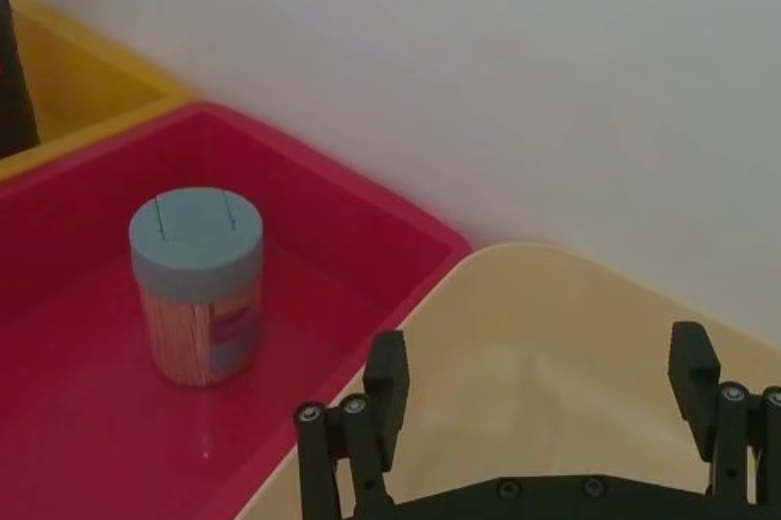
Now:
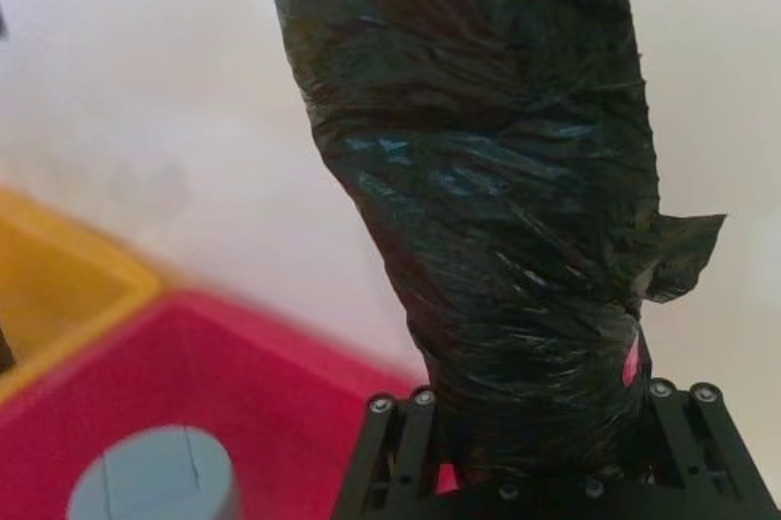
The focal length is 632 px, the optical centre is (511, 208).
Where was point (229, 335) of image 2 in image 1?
[252, 141]
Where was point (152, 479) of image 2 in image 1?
[197, 218]
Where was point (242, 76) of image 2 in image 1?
out of view
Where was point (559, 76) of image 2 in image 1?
moved
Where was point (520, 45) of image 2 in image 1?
moved
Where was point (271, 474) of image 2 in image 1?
[275, 271]
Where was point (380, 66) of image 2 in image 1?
moved
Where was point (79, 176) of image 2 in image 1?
out of view
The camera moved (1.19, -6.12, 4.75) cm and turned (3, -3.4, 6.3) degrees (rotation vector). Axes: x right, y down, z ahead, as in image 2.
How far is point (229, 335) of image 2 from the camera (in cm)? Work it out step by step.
Same point in image 1: (252, 141)
Lens distortion: small
Without the rotation = (252, 141) rotated by (-3, 3.4, -6.3) degrees = (292, 201)
Shift in y = 201 − 335 = -134 px
Pixels from centre = 201 − 208 = -7 px
Depth = (focal length × move down − pixels from centre × move ahead) ÷ shift = (632 × (-6.12) − (-7) × 4.75) ÷ (-134) = (-3867.84 − (-33.25)) ÷ (-134) = -3834.59 ÷ (-134) = 28.6 cm
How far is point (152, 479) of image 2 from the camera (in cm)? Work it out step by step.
Same point in image 1: (197, 218)
Lens distortion: small
Without the rotation = (197, 218) rotated by (-3, 3.4, -6.3) degrees = (246, 282)
Shift in y = 282 − 479 = -197 px
Pixels from centre = 282 − 208 = 74 px
Depth = (focal length × move down − pixels from centre × move ahead) ÷ shift = (632 × (-6.12) − 74 × 4.75) ÷ (-197) = (-3867.84 − 351.5) ÷ (-197) = -4219.34 ÷ (-197) = 21.4 cm
